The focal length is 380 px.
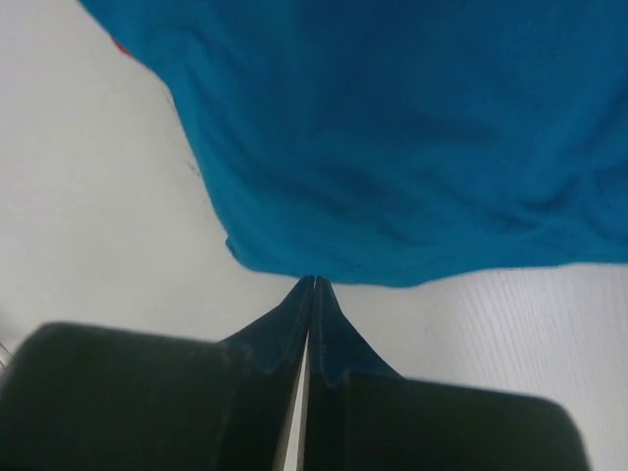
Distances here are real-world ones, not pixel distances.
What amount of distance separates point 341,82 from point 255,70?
0.042 metres

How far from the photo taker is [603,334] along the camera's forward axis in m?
0.241

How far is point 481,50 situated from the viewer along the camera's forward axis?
0.502ft

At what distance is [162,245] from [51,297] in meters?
0.155

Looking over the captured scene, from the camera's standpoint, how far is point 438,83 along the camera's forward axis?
0.163 meters

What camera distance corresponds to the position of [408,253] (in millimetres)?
211

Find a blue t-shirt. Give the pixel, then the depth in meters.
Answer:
[392,137], 0.180 meters

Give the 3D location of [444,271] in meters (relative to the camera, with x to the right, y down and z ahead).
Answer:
(0.074, 0.017, 0.218)

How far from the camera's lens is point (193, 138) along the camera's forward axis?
0.207 meters

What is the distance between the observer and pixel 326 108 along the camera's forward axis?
18.2 centimetres

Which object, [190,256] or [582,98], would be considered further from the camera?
[190,256]

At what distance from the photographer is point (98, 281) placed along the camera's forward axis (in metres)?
0.319

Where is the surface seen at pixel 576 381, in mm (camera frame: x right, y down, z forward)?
(188, 101, 272)

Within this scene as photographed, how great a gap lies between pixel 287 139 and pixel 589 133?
0.442ft

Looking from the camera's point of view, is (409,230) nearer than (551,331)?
Yes

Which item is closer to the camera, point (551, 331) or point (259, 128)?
point (259, 128)

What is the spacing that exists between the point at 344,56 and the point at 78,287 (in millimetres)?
299

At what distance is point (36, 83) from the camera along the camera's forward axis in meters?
0.217
